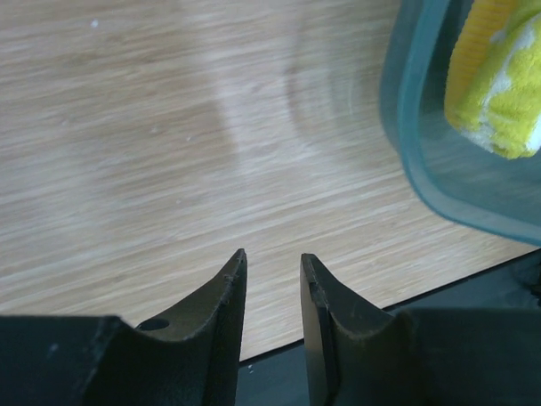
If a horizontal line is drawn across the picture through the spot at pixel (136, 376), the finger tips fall above it.
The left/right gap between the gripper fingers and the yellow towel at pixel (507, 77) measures 4.9 inches to the right.
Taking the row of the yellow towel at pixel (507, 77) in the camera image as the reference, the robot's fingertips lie below it.
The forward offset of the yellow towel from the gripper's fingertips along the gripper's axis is 3.7 inches.
